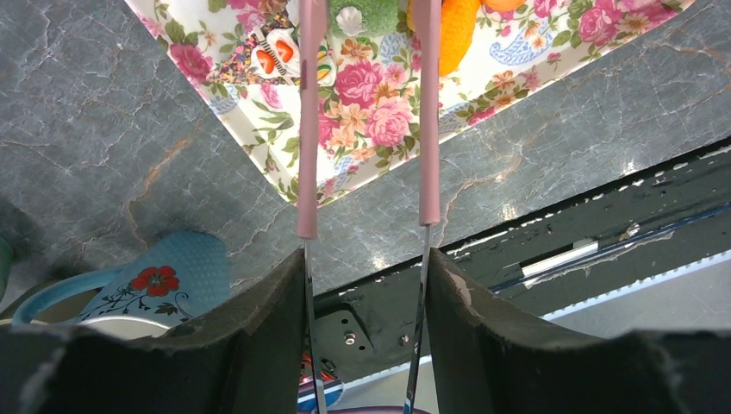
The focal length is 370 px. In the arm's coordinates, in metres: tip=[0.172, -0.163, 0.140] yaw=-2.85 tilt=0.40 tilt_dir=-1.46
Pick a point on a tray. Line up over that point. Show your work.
Tray: pixel (362, 121)
Going straight down, the gripper lands at: (353, 148)
Error right in the picture ≈ 0.007 m
Error up in the picture ≈ 0.020 m
Picture right, in the arm's axes = (cos(yaw), sin(yaw)) = (cos(-2.85), sin(-2.85)) = (-0.958, -0.287)
Picture up, in the arm's axes = (-sin(yaw), cos(yaw)) = (0.287, -0.958)
Move = error right · picture right + error up · picture up = 0.007 · (-0.958, -0.287) + 0.020 · (0.287, -0.958) = (-0.001, -0.021) m
New position = tip + move = (0.172, -0.163) + (-0.001, -0.021) = (0.171, -0.184) m
Distance to move = √((-0.001)² + (-0.021)²) = 0.021 m
Lined up before the move (within 0.02 m)? 0.021 ≥ 0.02, so no
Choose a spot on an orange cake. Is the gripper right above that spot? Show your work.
Orange cake: pixel (457, 31)
Going straight down, the gripper lands at: (353, 148)
Error right in the picture ≈ 0.059 m
Error up in the picture ≈ 0.076 m
Picture right, in the arm's axes = (cos(yaw), sin(yaw)) = (cos(-2.85), sin(-2.85)) = (-0.958, -0.287)
Picture up, in the arm's axes = (-sin(yaw), cos(yaw)) = (0.287, -0.958)
Move = error right · picture right + error up · picture up = 0.059 · (-0.958, -0.287) + 0.076 · (0.287, -0.958) = (-0.035, -0.090) m
New position = tip + move = (0.172, -0.163) + (-0.035, -0.090) = (0.137, -0.253) m
Distance to move = √((-0.035)² + (-0.090)²) = 0.097 m
Lined up (within 0.02 m)? 0.097 ≥ 0.02, so no
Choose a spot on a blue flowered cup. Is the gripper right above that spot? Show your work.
Blue flowered cup: pixel (172, 272)
Going straight down, the gripper lands at: (353, 148)
Error right in the picture ≈ -0.116 m
Error up in the picture ≈ -0.055 m
Picture right, in the arm's axes = (cos(yaw), sin(yaw)) = (cos(-2.85), sin(-2.85)) = (-0.958, -0.287)
Picture up, in the arm's axes = (-sin(yaw), cos(yaw)) = (0.287, -0.958)
Move = error right · picture right + error up · picture up = -0.116 · (-0.958, -0.287) + (-0.055) · (0.287, -0.958) = (0.095, 0.086) m
New position = tip + move = (0.172, -0.163) + (0.095, 0.086) = (0.267, -0.077) m
Distance to move = √(0.095² + 0.086²) = 0.128 m
Lined up (within 0.02 m)? 0.128 ≥ 0.02, so no
